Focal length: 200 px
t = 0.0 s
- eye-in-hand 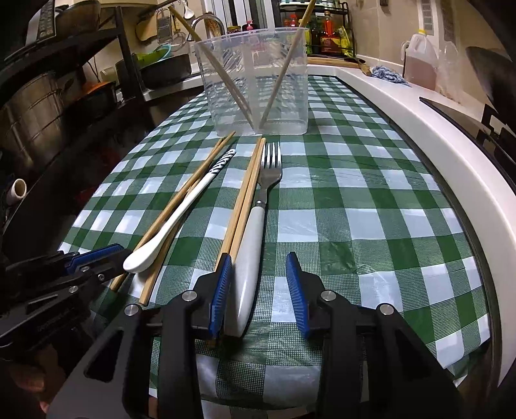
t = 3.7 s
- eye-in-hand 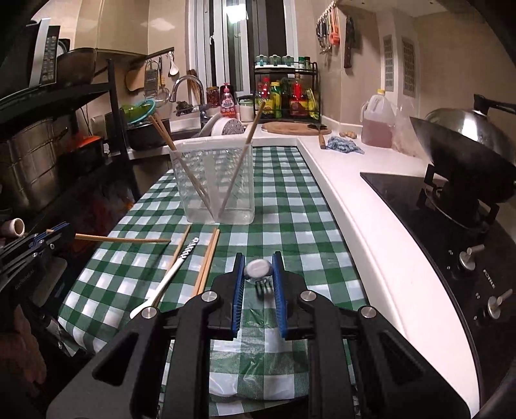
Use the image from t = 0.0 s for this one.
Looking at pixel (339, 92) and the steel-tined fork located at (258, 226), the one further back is pixel (339, 92).
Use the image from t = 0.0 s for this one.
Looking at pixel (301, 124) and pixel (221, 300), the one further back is pixel (301, 124).
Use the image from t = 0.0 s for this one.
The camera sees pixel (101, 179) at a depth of 60.6 centimeters.
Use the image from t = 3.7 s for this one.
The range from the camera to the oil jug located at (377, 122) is 63.0 centimeters.
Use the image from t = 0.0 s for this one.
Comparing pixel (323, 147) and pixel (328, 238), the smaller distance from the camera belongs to pixel (328, 238).
